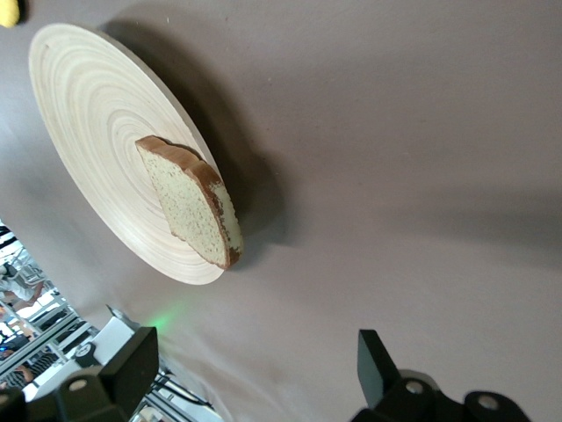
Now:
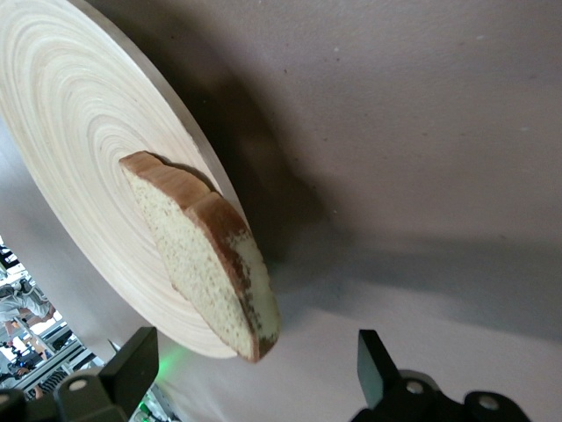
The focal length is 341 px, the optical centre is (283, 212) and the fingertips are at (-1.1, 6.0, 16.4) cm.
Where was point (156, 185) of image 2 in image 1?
[165, 157]
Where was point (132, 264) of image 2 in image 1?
[138, 222]
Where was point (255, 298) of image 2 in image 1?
[226, 221]
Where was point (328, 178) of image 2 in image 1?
[272, 152]
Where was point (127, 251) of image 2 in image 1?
[135, 211]
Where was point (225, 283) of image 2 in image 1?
[208, 213]
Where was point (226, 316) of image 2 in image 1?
[210, 238]
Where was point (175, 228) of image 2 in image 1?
[177, 184]
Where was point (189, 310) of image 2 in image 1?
[184, 253]
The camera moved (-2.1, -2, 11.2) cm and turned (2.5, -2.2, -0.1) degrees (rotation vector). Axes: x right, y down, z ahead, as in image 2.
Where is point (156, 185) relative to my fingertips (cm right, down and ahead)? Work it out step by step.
Same point in image 1: (165, 157)
Lens distortion: small
With the camera's turn undone = (165, 157) rotated by (-2.5, 2.2, 0.1) degrees = (180, 173)
Disparity in x = 180 − 156 = 24 px
Pixels from centre = 180 − 283 = -103 px
Depth = (focal length × move right − pixels from centre × move ahead) ÷ disparity = (341 × (-2.1) − (-103) × 11.2) ÷ 24 = (-716.1 − (-1153.6)) ÷ 24 = 437.5 ÷ 24 = 18.2 cm
Right of the camera = (x − centre x) × depth ÷ focal length = (156 − 283) × 18.2 ÷ 341 = -6.8 cm
Down from the camera = (y − centre y) × depth ÷ focal length = (185 − 212) × 18.2 ÷ 341 = -1.4 cm
Offset = (right, down, depth) − fingertips = (-6.8, -1.4, 18.2) − (-1.1, 6.0, 16.4) = (-5.7, -7.4, 1.8) cm
Between the fingers? no
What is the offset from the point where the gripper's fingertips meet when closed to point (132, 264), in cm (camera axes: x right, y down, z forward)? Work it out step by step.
Same point in image 1: (138, 222)
Lens distortion: small
With the camera's turn undone = (138, 222) rotated by (-2.5, 2.2, 0.1) degrees = (153, 236)
Disparity in y = 236 − 264 = -28 px
Pixels from centre = 236 − 212 = 24 px
Depth = (focal length × move down − pixels from centre × move ahead) ÷ disparity = (341 × (-2) − 24 × 11.2) ÷ (-28) = (-682 − 268.8) ÷ (-28) = -950.8 ÷ (-28) = 34.0 cm
Right of the camera = (x − centre x) × depth ÷ focal length = (132 − 283) × 34.0 ÷ 341 = -15.1 cm
Down from the camera = (y − centre y) × depth ÷ focal length = (264 − 212) × 34.0 ÷ 341 = 5.2 cm
Offset = (right, down, depth) − fingertips = (-15.1, 5.2, 34.0) − (-1.1, 6.0, 16.4) = (-14.0, -0.8, 17.6) cm
Between the fingers? no
